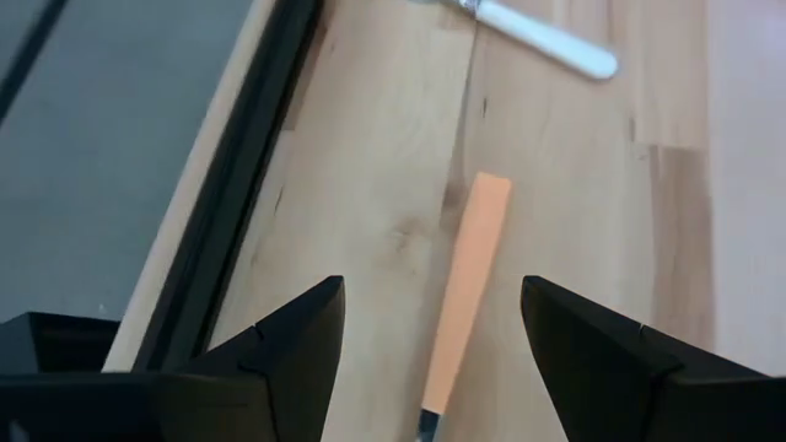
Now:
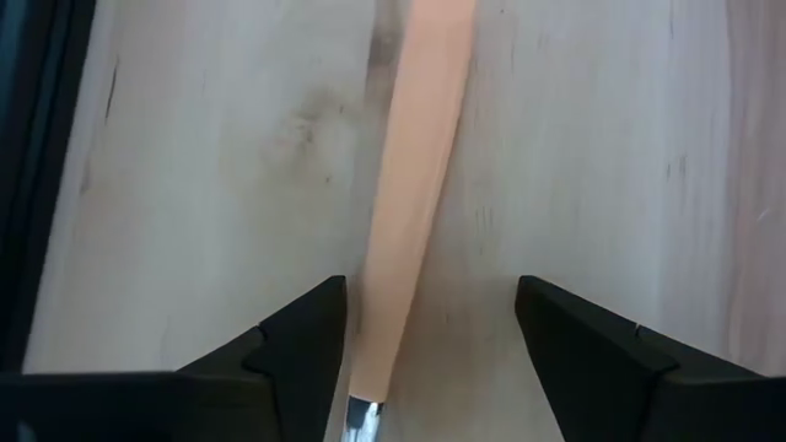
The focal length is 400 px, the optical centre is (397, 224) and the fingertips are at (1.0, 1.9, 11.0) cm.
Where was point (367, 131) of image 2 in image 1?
[440, 247]
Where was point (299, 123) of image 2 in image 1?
[396, 234]
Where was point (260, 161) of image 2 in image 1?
[370, 256]
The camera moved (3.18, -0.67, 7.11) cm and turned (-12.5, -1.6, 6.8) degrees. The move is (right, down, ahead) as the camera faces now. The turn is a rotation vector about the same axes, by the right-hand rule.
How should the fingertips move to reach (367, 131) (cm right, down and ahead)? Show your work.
Same point in image 1: (440, 247)
Lens distortion: small
Without the rotation = (440, 247) rotated by (12.5, 1.6, -6.8) degrees = (449, 153)
Shift in x = 449 - 367 = 82 px
Pixels from centre = 449 - 397 = 52 px
Depth = (focal length * move right - pixels from centre * move ahead) / shift = (400 * 3.18 - 52 * 7.11) / 82 = (1272 - 369.72) / 82 = 902.28 / 82 = 11.0 cm
Right of the camera = (x - centre x) * depth / focal length = (367 - 397) * 11.0 / 400 = -0.8 cm
Down from the camera = (y - centre y) * depth / focal length = (131 - 224) * 11.0 / 400 = -2.6 cm
Offset = (right, down, depth) - fingertips = (-0.8, -2.6, 11.0) - (1.0, 1.9, 11.0) = (-1.8, -4.5, 0.0) cm
Between the fingers? no
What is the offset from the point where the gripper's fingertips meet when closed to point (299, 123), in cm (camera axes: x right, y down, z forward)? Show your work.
Same point in image 1: (396, 234)
Lens distortion: small
Without the rotation = (396, 234) rotated by (12.5, 1.6, -6.8) degrees = (403, 145)
Shift in x = 403 - 299 = 104 px
Pixels from centre = 403 - 397 = 6 px
Depth = (focal length * move right - pixels from centre * move ahead) / shift = (400 * 3.18 - 6 * 7.11) / 104 = (1272 - 42.66) / 104 = 1229.34 / 104 = 11.8 cm
Right of the camera = (x - centre x) * depth / focal length = (299 - 397) * 11.8 / 400 = -2.9 cm
Down from the camera = (y - centre y) * depth / focal length = (123 - 224) * 11.8 / 400 = -3.0 cm
Offset = (right, down, depth) - fingertips = (-2.9, -3.0, 11.8) - (1.0, 1.9, 11.0) = (-3.9, -4.9, 0.8) cm
Between the fingers? no
